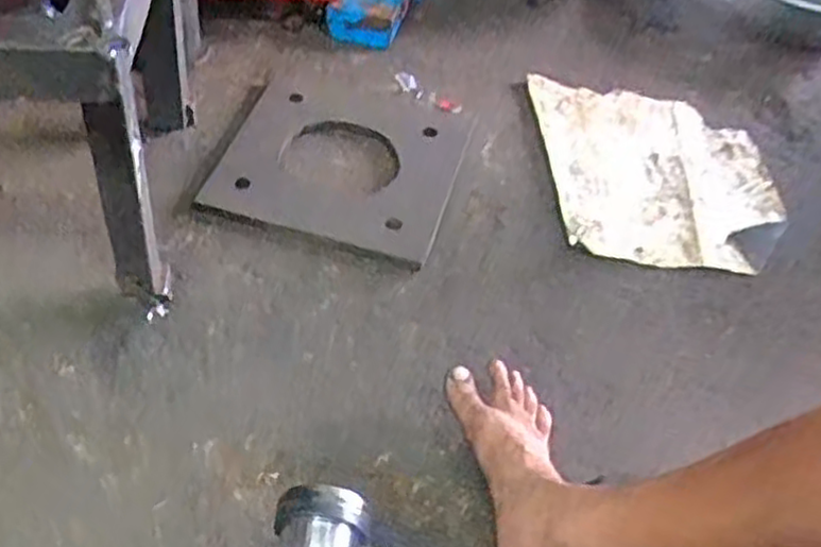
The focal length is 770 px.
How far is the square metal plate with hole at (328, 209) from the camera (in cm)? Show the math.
Edges: (233, 135), (451, 194)
Physical size ≈ 29.8 cm
Apparent size = √((451 − 233)² + (194 − 135)²) = 226 px
Distance from the camera = focal length × physical size ÷ apparent size = 770 × 29.8 ÷ 226 = 101.5 cm
